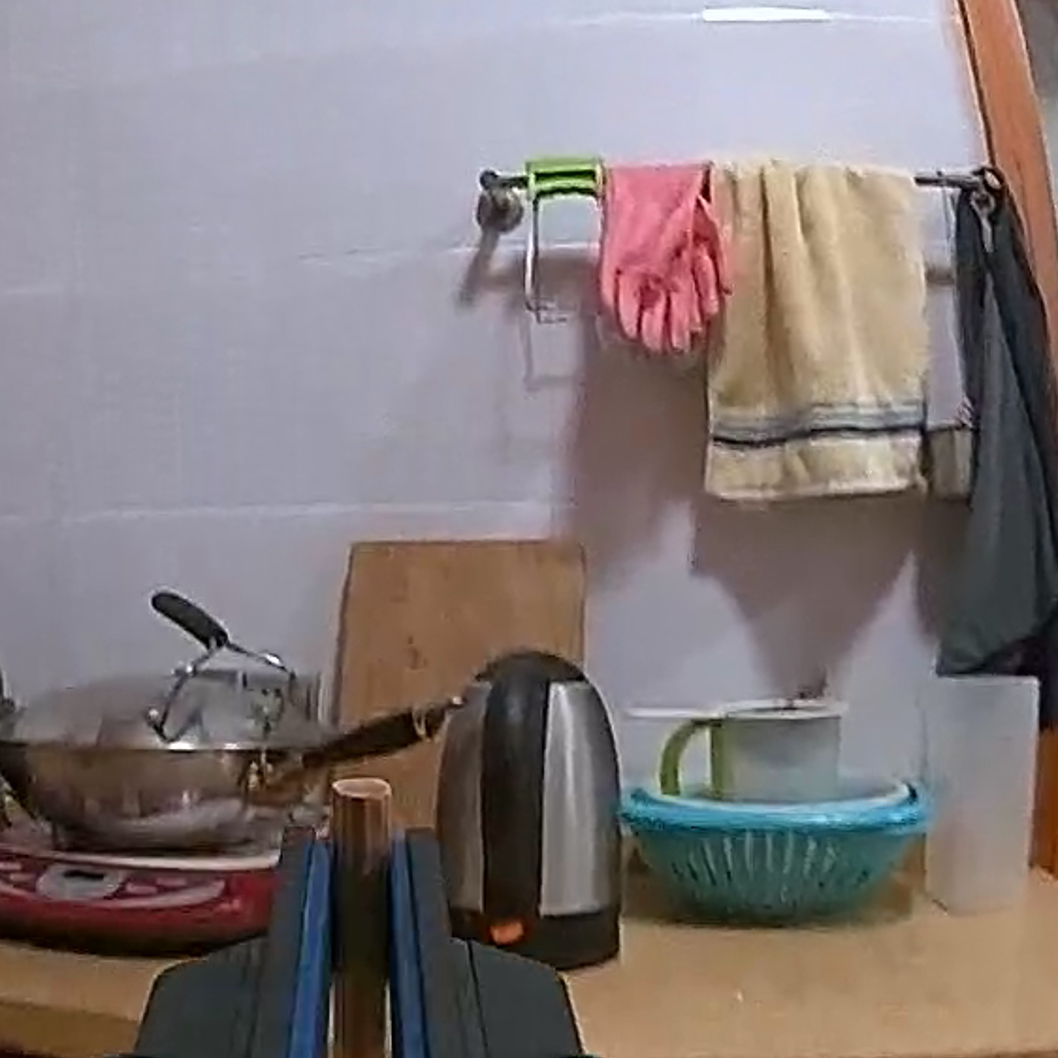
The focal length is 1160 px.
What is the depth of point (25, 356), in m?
1.421
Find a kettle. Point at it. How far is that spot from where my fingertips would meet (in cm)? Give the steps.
Where the fingertips would meet: pixel (360, 883), depth: about 13.1 cm
Kettle: pixel (531, 761), depth: about 81.3 cm
Ahead = object depth - fingertip depth = 81.3 - 13.1 = 68.2 cm
Right of the fingertips: about 12.0 cm
Down from the fingertips: about 9.4 cm
Distance = sqrt(ahead^2 + right^2 + down^2) = sqrt(68.2^2 + 12.0^2 + 9.4^2) = 69.9 cm
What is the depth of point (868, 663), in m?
1.157
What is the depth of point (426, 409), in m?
1.292
